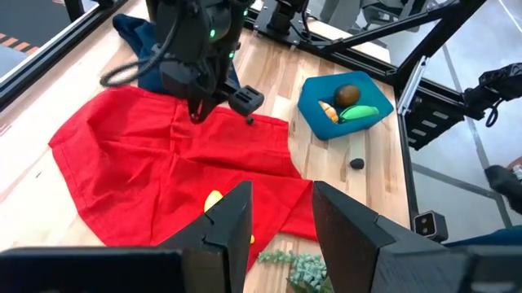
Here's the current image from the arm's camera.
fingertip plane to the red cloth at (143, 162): 0.29 m
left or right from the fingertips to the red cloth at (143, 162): left
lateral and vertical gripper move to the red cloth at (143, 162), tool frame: 0.20 m left and 0.11 m down
